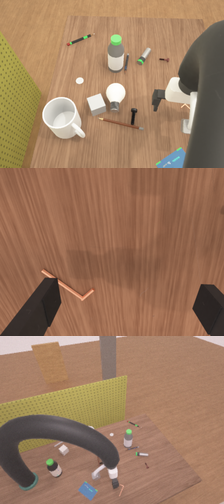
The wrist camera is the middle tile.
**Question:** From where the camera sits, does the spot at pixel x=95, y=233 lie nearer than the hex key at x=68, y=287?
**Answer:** Yes.

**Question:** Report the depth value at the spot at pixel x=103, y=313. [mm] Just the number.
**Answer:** 170

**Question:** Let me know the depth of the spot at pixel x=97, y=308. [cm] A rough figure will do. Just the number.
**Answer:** 17

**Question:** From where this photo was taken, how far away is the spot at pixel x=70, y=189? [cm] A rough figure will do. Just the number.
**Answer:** 11

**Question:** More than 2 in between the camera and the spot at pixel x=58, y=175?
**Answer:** Yes.

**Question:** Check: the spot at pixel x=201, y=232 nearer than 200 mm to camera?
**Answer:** Yes.

